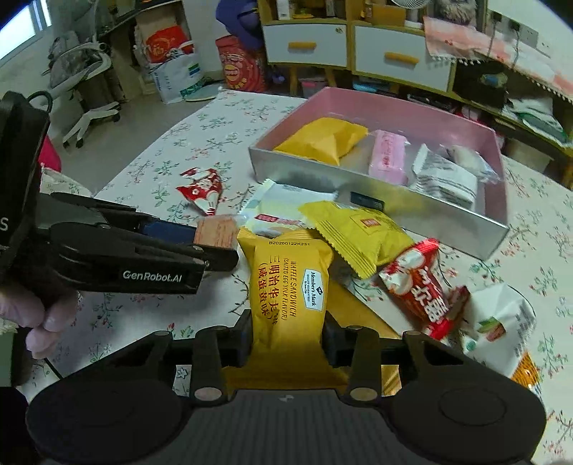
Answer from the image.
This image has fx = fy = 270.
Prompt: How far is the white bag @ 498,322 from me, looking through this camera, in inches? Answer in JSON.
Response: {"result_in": 4.8}

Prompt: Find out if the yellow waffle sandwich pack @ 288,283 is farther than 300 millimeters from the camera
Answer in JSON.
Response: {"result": false}

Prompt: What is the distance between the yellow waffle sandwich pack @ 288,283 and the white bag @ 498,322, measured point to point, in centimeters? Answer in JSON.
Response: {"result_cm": 13.1}

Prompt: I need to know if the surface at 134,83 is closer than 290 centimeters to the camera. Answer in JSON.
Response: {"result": true}

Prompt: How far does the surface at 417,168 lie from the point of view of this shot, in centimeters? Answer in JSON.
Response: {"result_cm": 21.4}

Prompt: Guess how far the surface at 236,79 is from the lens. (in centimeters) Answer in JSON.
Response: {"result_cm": 115.6}

